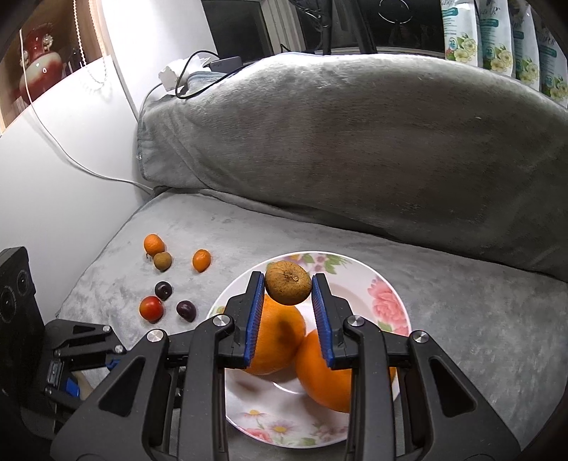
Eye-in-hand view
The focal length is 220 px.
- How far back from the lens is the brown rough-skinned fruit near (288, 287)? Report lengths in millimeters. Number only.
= 114
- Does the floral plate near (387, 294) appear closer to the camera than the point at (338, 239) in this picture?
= Yep.
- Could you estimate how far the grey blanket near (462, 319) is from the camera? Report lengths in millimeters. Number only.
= 145
